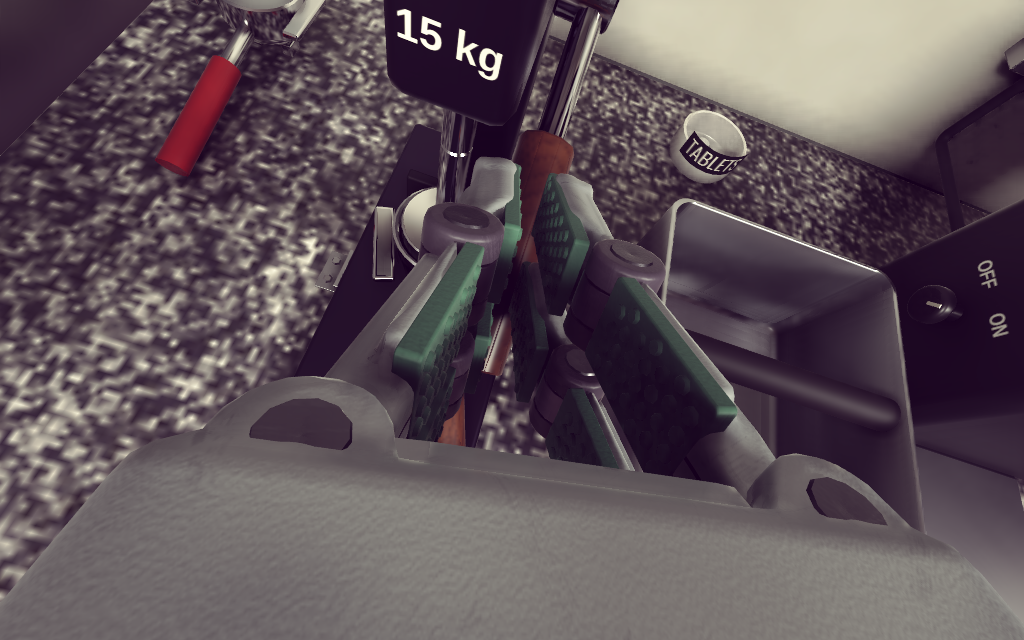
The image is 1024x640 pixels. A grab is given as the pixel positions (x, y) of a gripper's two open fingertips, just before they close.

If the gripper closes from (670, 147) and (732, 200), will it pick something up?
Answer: No

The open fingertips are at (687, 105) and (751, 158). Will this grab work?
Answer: No

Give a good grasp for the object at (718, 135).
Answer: [[668, 124], [736, 178]]

